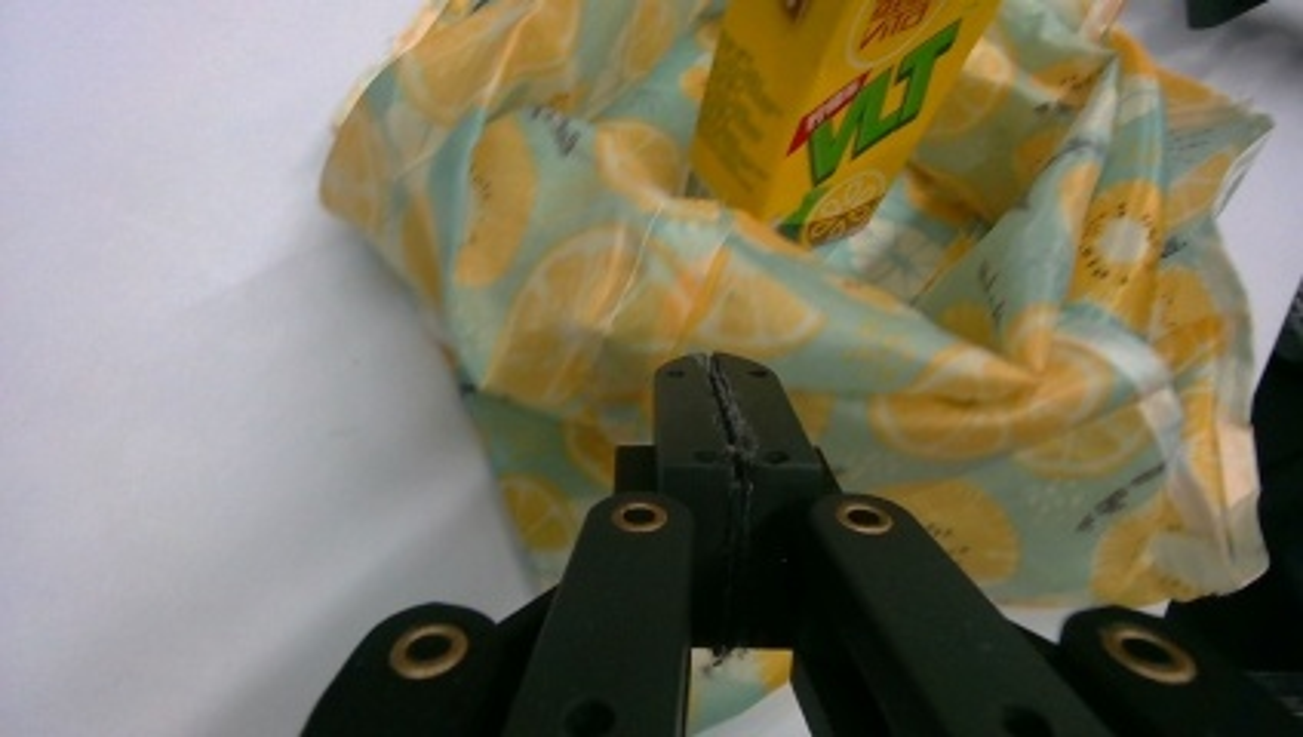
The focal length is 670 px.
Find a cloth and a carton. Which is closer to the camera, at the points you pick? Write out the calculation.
Cloth: pixel (616, 305), depth ≈ 12.5 cm
Carton: pixel (831, 109), depth ≈ 18.0 cm
Depths: 12.5 < 18.0
Closer: cloth
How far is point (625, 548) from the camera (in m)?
0.07
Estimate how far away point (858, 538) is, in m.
0.07
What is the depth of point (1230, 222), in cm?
30.1
